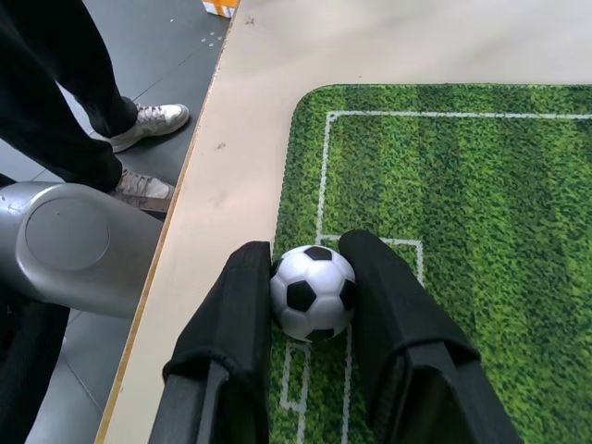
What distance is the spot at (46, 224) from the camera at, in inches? roughly 10.4 in
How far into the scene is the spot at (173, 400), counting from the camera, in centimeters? roughly 5.6 cm
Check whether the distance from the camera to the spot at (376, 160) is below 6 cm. no
